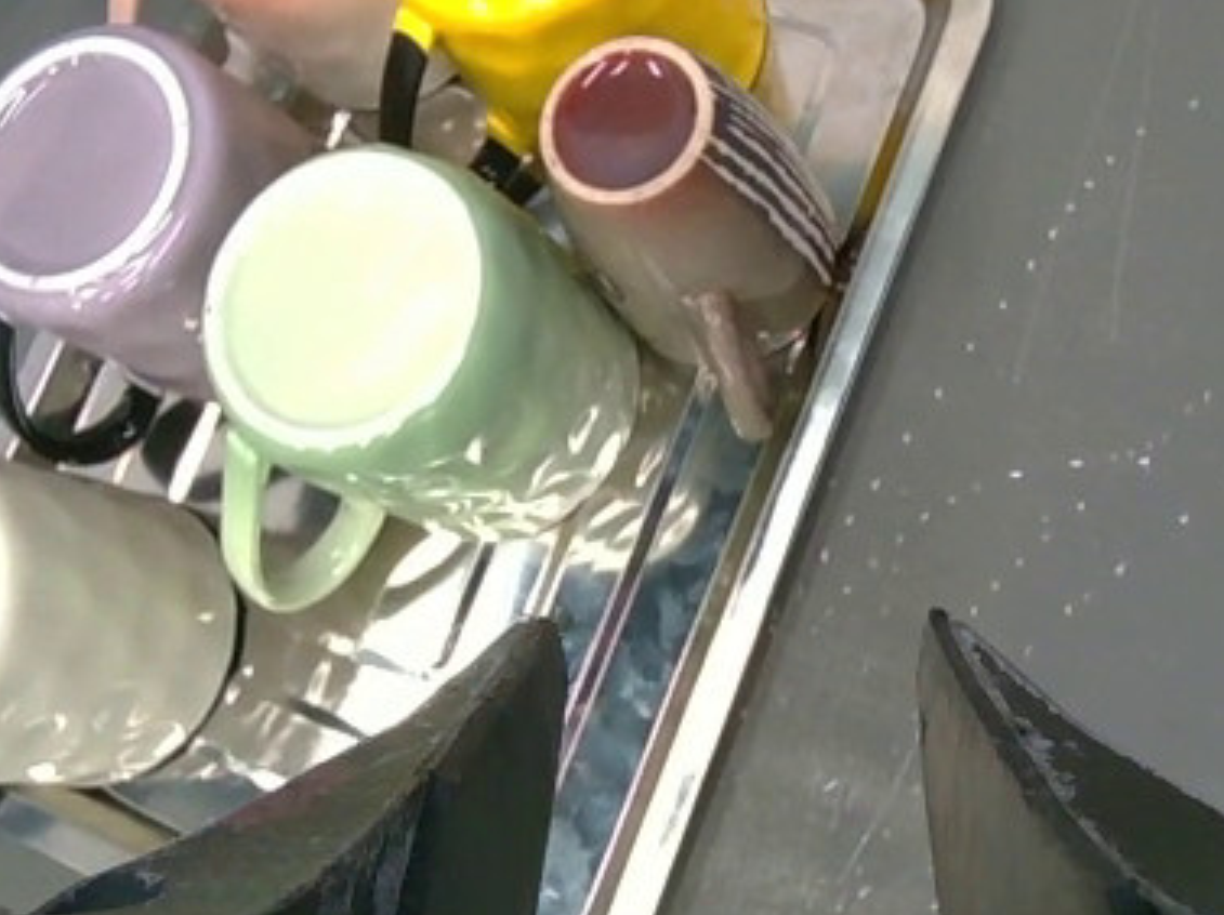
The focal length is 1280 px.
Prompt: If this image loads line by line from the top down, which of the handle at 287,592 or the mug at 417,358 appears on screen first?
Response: The mug

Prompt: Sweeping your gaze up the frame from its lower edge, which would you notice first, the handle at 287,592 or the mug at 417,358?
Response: The handle

